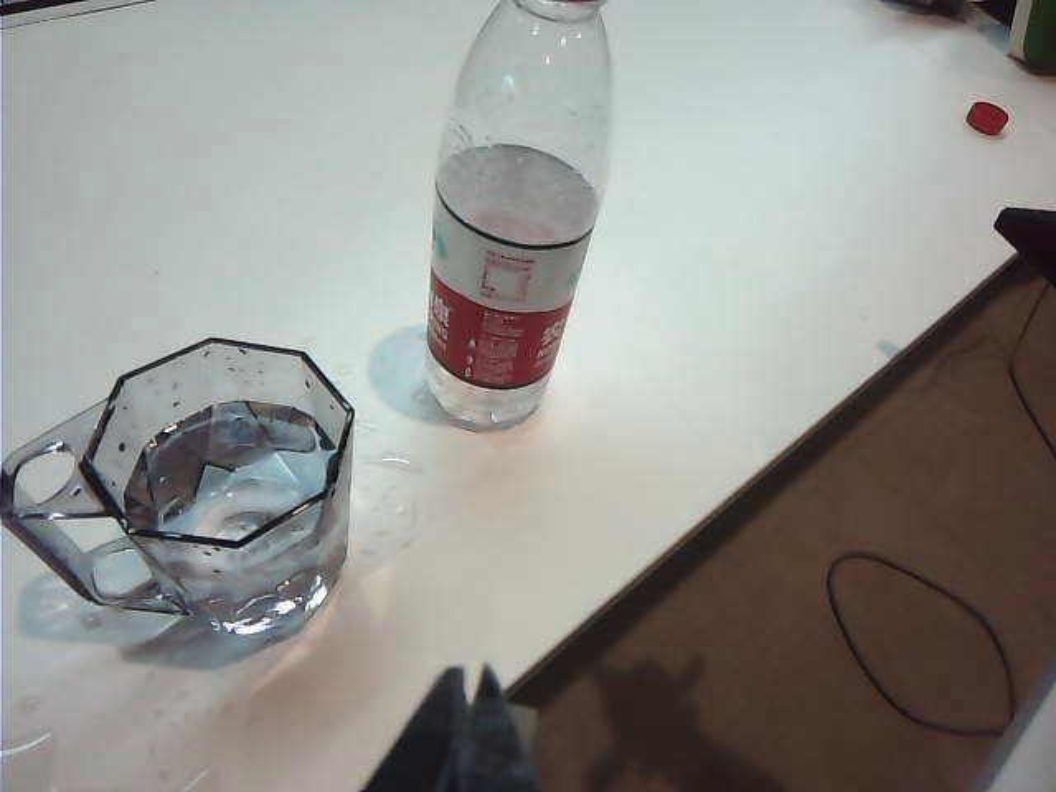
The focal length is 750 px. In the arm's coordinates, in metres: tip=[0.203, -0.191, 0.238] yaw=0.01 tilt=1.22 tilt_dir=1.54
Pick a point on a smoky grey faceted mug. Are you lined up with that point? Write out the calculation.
Smoky grey faceted mug: pixel (216, 485)
Going straight down, the gripper lands: below the image
Error right in the image ≈ -0.105 m
Error up in the image ≈ 0.139 m
Image right, in the arm's axes = (cos(yaw), sin(yaw)) = (cos(0.01), sin(0.01)) = (1.000, 0.010)
Image up, in the arm's axes = (-sin(yaw), cos(yaw)) = (-0.010, 1.000)
Move = error right × image right + error up × image up = -0.105 × (1.000, 0.010) + 0.139 × (-0.010, 1.000) = (-0.106, 0.138) m
Target = tip + move = (0.203, -0.191) + (-0.106, 0.138) = (0.097, -0.053) m
Distance to move = √((-0.106)² + 0.138²) = 0.174 m
Lined up (within 0.02 m)? 0.174 ≥ 0.02, so no
